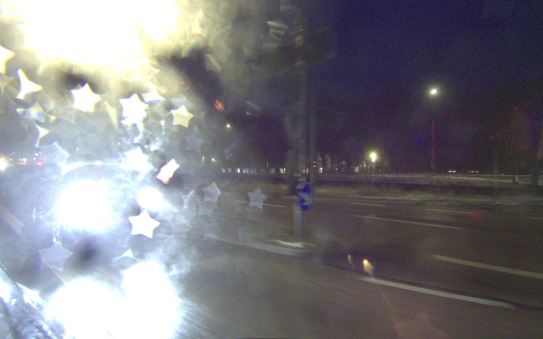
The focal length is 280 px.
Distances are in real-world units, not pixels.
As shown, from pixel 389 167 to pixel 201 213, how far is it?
1809 inches

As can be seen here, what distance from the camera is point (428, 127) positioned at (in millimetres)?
50464

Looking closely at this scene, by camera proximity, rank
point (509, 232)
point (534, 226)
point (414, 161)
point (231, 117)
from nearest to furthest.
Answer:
point (509, 232), point (534, 226), point (414, 161), point (231, 117)

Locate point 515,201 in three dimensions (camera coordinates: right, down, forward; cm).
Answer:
(1063, 137, 1208)

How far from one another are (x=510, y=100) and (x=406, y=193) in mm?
35597

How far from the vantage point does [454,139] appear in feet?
155

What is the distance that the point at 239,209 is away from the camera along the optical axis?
1068 cm

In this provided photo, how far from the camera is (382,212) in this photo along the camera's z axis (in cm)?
1007

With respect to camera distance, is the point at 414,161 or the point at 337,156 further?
the point at 337,156

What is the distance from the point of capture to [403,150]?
48150 mm

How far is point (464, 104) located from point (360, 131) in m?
17.5

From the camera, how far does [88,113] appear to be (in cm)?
5388

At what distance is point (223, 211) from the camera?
10012 millimetres

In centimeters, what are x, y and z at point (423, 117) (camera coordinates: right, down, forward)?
(2804, -886, 5061)

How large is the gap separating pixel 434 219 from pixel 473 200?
197 inches

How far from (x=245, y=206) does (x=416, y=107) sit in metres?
50.2

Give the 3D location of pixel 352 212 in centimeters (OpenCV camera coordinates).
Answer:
(303, 153, 1005)

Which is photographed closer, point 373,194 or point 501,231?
point 501,231

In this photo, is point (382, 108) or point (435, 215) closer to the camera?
point (435, 215)

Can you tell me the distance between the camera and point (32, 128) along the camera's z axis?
91.3 ft

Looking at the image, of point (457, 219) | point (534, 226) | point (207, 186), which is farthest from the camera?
point (207, 186)

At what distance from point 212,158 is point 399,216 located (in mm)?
71390

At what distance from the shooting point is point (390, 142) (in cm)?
4646
